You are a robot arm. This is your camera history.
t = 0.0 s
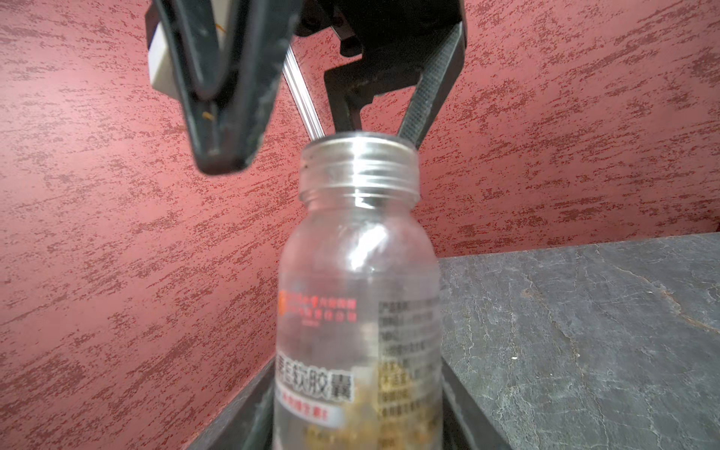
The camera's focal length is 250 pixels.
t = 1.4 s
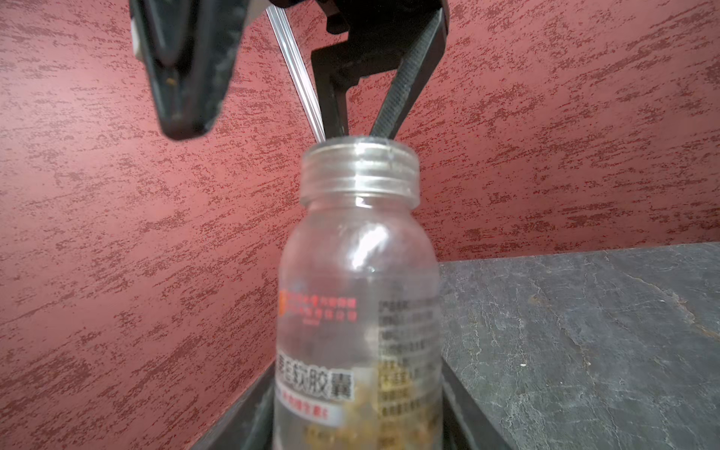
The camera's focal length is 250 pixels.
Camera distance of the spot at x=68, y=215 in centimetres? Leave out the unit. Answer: 34.9
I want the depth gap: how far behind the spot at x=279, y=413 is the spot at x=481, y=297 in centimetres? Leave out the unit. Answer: 39.6
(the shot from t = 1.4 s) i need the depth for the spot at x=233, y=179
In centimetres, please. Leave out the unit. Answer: 54.0
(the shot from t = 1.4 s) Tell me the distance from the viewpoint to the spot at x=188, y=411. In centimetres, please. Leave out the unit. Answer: 42.4
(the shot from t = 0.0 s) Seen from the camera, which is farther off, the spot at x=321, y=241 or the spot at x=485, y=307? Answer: spot at x=485, y=307
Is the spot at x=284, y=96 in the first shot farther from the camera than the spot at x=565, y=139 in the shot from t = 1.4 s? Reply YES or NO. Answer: YES.
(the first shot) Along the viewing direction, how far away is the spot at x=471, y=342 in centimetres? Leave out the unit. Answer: 36.6
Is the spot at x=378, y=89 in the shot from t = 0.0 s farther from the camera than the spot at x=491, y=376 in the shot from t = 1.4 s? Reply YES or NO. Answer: NO.
